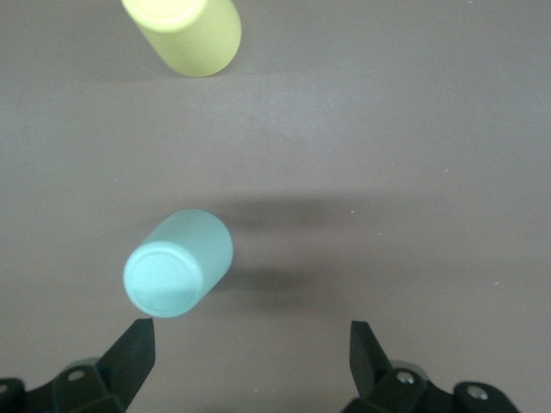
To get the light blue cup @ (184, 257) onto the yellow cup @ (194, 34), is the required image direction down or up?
up

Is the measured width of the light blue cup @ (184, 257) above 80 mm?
nope

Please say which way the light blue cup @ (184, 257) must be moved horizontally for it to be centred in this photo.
right

